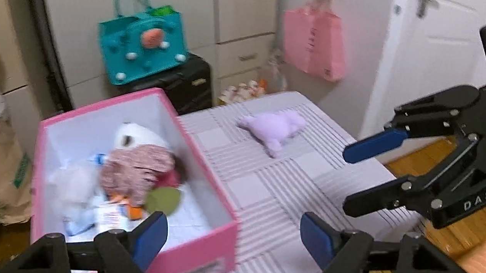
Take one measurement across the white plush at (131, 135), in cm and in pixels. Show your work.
Actual size ≈ 7.1 cm
Endpoints: (114, 136), (160, 135)
Size in pixels = √((160 - 114)² + (136 - 135)²) = 46 px
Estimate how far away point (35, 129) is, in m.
1.081
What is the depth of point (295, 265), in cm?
32.7
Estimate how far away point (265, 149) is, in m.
0.494
